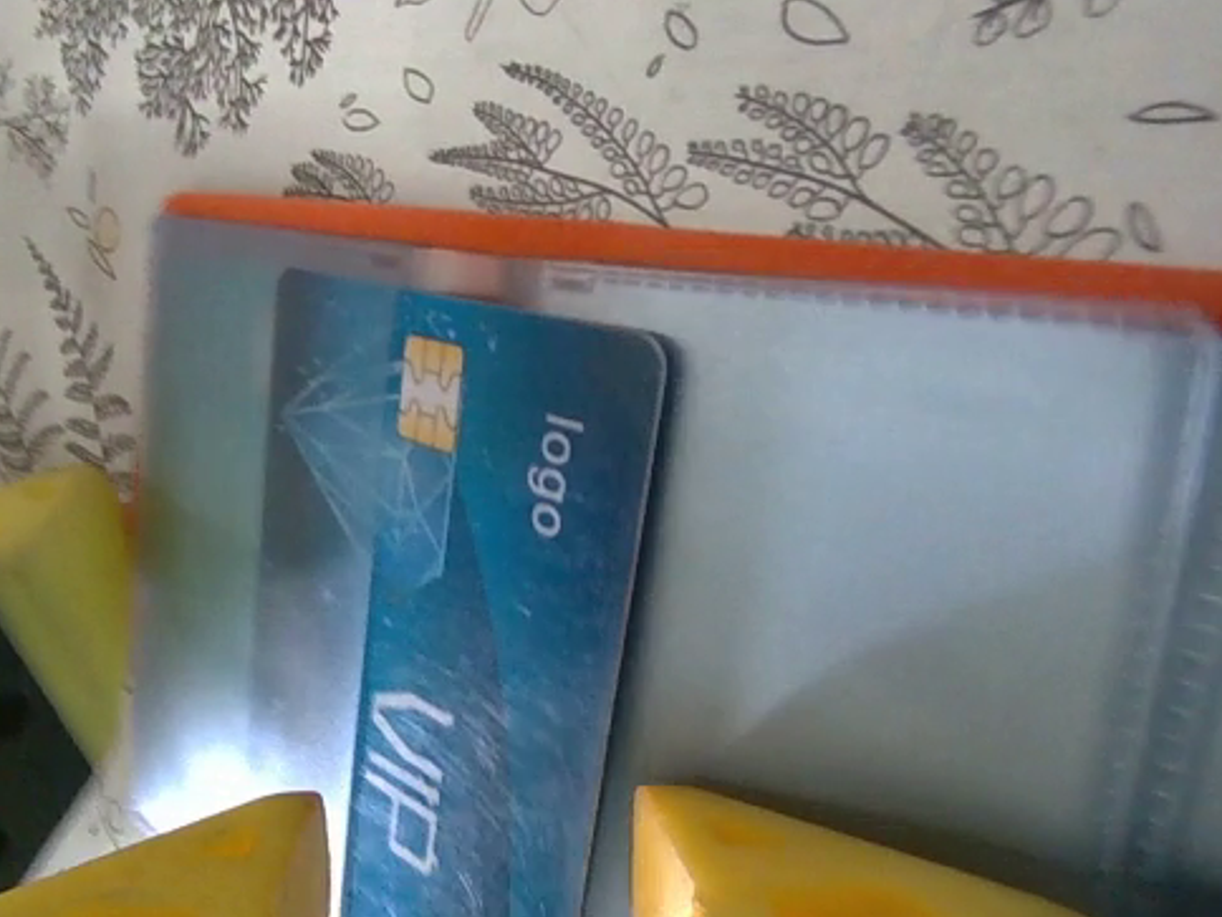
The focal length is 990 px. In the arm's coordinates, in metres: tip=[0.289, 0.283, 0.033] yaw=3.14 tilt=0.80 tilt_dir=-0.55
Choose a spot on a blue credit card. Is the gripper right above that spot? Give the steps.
Blue credit card: at (488, 589)
Where the gripper would land: (559, 797)
Offset right in the picture ≈ -0.008 m
Offset up in the picture ≈ 0.021 m
Picture right, in the arm's axes = (cos(yaw), sin(yaw)) = (cos(3.14), sin(3.14)) = (-1.000, 0.002)
Picture up, in the arm's axes = (-sin(yaw), cos(yaw)) = (-0.002, -1.000)
Move = offset right · picture right + offset up · picture up = -0.008 · (-1.000, 0.002) + 0.021 · (-0.002, -1.000) = (0.008, -0.021) m
Target = tip + move = (0.289, 0.283) + (0.008, -0.021) = (0.297, 0.262) m
Distance to move = √(0.008² + (-0.021)²) = 0.022 m
Lined up (within 0.02 m)? 0.022 ≥ 0.02, so no
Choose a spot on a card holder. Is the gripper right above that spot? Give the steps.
Card holder: at (791, 261)
Where the gripper would land: (559, 797)
Offset right in the picture ≈ 0.023 m
Offset up in the picture ≈ 0.053 m
Picture right, in the arm's axes = (cos(yaw), sin(yaw)) = (cos(3.14), sin(3.14)) = (-1.000, 0.002)
Picture up, in the arm's axes = (-sin(yaw), cos(yaw)) = (-0.002, -1.000)
Move = offset right · picture right + offset up · picture up = 0.023 · (-1.000, 0.002) + 0.053 · (-0.002, -1.000) = (-0.023, -0.053) m
Target = tip + move = (0.289, 0.283) + (-0.023, -0.053) = (0.266, 0.230) m
Distance to move = √((-0.023)² + (-0.053)²) = 0.058 m
Lined up (within 0.02 m)? 0.058 ≥ 0.02, so no
